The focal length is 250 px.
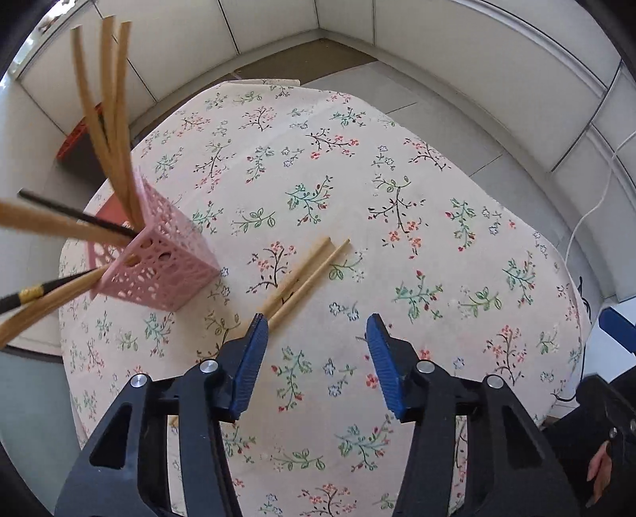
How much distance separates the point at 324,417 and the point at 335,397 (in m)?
0.019

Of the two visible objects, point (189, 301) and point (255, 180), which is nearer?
point (189, 301)

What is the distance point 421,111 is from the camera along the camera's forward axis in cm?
59.2

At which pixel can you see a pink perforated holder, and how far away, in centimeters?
(159,271), 14.6 centimeters

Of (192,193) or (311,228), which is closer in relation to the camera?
(311,228)

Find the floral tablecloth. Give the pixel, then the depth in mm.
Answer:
[398,239], 201 mm

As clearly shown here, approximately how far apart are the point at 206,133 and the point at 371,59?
33.66 inches

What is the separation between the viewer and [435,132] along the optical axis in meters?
0.559

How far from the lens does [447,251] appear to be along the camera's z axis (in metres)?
0.192

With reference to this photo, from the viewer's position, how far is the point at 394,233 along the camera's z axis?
203 millimetres

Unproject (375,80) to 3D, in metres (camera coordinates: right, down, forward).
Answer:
(0.199, -0.626, 0.664)

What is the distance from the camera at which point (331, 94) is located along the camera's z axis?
11.03 inches

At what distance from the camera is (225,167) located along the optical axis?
25.4 centimetres

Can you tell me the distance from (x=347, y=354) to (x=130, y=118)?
1.160m

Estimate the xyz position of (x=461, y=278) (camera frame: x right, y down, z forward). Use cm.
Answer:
(12.1, 1.5, 18.3)

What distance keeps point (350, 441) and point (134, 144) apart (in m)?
1.190

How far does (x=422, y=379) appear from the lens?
0.069m

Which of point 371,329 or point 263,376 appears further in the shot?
point 263,376

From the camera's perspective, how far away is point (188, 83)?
2.380 ft
